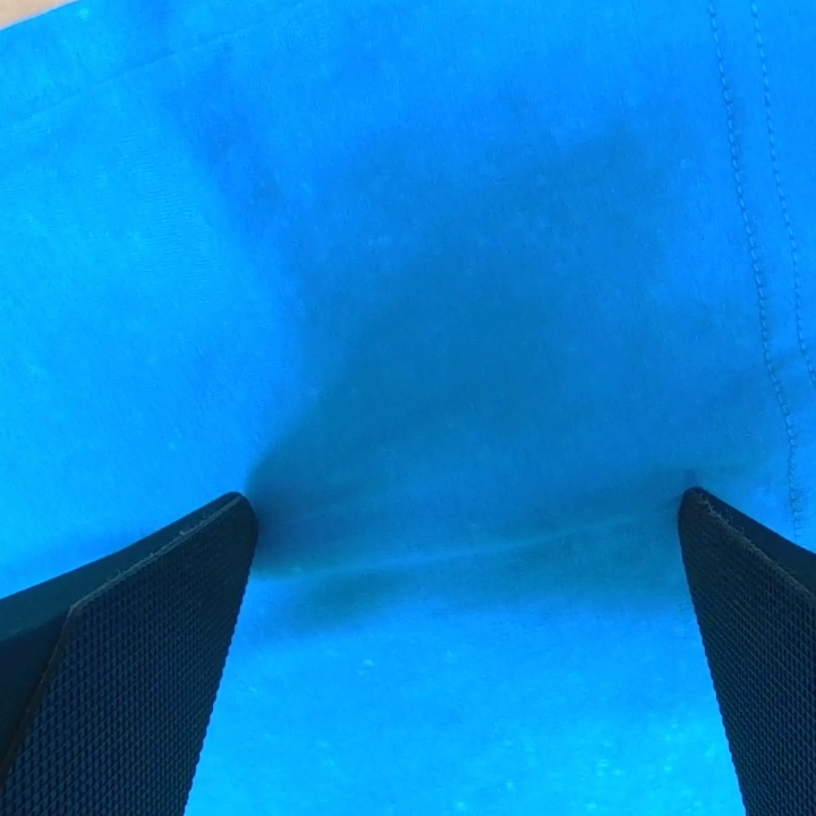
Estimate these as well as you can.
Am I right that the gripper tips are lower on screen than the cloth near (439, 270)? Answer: Yes.
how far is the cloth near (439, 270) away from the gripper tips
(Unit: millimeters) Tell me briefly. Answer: Roughly 48 mm.
